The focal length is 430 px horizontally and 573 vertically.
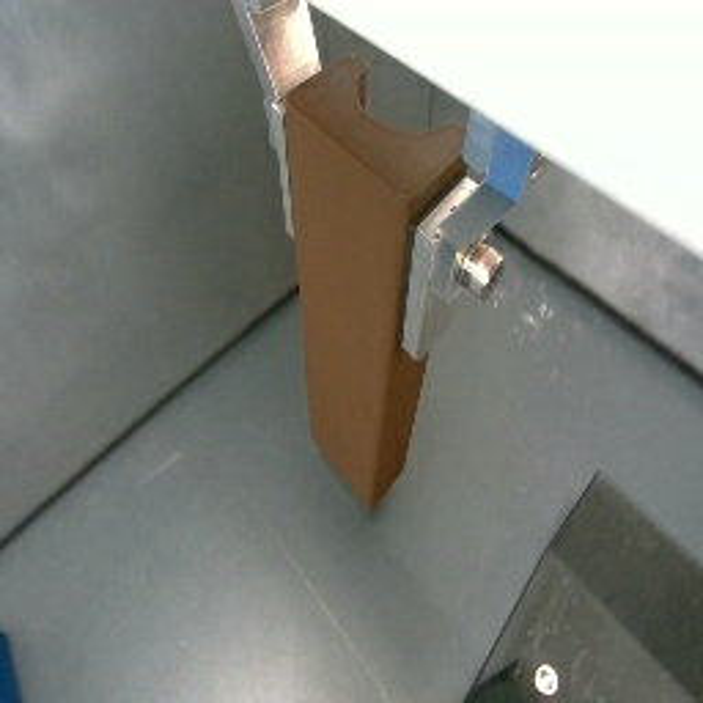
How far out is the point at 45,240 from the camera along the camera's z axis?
0.773ft

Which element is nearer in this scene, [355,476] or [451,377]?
[355,476]

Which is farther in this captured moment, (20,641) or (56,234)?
(56,234)

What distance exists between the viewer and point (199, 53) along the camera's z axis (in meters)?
0.275

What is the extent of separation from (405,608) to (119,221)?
23.2 centimetres

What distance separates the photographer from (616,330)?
308 mm

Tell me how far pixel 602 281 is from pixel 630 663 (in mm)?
189

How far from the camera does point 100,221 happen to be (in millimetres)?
249

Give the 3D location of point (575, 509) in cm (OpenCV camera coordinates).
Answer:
(12.1, 6.2, 22.2)

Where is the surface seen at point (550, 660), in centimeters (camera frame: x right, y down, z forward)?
(10.0, 11.2, 20.5)

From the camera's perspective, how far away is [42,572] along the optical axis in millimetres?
230

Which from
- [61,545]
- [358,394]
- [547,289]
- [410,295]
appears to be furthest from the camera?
[547,289]

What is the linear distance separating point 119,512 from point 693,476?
341 millimetres

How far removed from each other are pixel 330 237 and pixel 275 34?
45 mm

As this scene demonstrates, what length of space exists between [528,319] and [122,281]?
0.275 metres

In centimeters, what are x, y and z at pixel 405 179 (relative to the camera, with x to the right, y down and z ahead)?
(1.5, -3.2, 10.5)

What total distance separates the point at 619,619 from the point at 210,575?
21.1cm

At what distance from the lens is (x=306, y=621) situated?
22.0 centimetres

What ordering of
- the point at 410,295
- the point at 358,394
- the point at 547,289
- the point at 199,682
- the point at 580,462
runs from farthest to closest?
the point at 547,289 → the point at 580,462 → the point at 199,682 → the point at 358,394 → the point at 410,295

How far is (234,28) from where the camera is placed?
0.286 metres

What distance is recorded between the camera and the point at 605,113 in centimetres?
6.3

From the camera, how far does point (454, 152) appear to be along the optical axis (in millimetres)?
110

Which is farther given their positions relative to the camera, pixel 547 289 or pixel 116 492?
pixel 547 289
